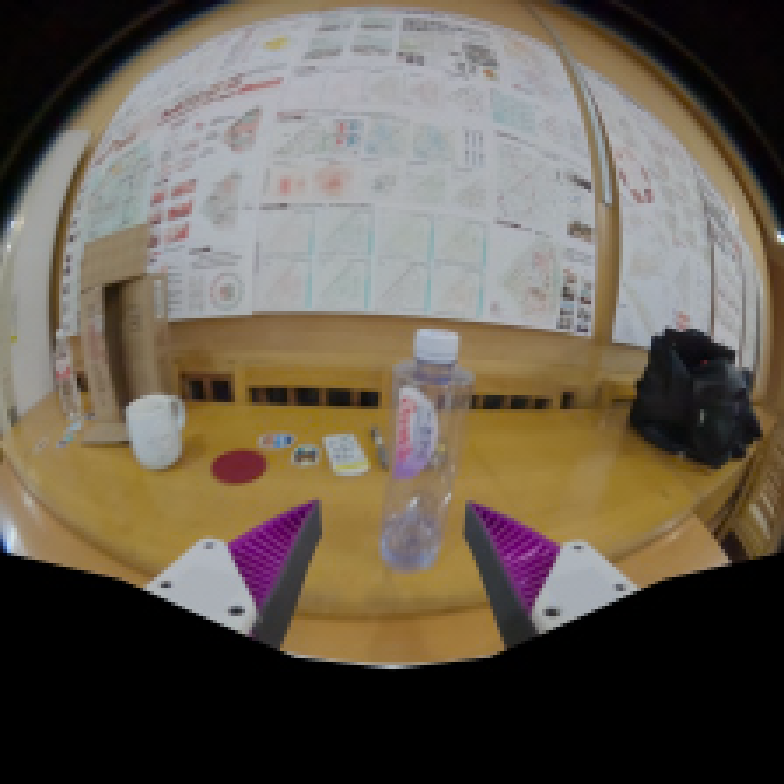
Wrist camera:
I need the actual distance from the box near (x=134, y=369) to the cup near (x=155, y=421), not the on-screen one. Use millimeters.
253

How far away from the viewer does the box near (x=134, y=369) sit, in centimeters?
46.0

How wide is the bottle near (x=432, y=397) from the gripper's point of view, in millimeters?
48

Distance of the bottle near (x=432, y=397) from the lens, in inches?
8.1

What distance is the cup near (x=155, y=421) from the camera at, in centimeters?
33.4

